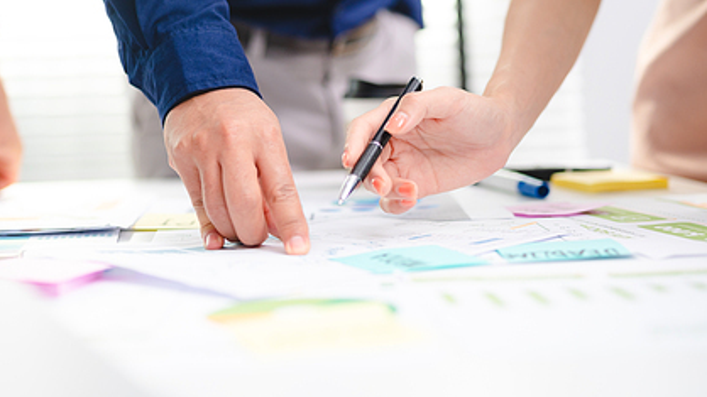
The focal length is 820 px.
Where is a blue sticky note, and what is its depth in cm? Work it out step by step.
Pixel: (410, 259)
Opposite edges: (335, 261), (486, 262)
Span in pixels = √((486 - 335)² + (262 - 261)²) = 151 px
Real span ≈ 9.1 cm
Depth = focal length × real span / span in pixels = 820 × 9.1 / 151 = 49.4 cm
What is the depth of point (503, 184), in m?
0.758
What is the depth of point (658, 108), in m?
0.819
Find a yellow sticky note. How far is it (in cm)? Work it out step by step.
Pixel: (609, 181)
Opposite edges: (552, 179), (667, 181)
Span in pixels = √((667 - 552)² + (181 - 179)²) = 115 px
Real span ≈ 10.4 cm
Depth = focal length × real span / span in pixels = 820 × 10.4 / 115 = 74.2 cm
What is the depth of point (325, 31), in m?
0.987
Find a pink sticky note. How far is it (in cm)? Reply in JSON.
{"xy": [38, 272], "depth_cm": 48.1}
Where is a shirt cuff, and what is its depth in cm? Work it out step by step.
Pixel: (195, 66)
Opposite edges: (132, 83), (242, 53)
Span in pixels = √((242 - 132)² + (83 - 53)²) = 114 px
Real span ≈ 8.4 cm
Depth = focal length × real span / span in pixels = 820 × 8.4 / 114 = 60.4 cm
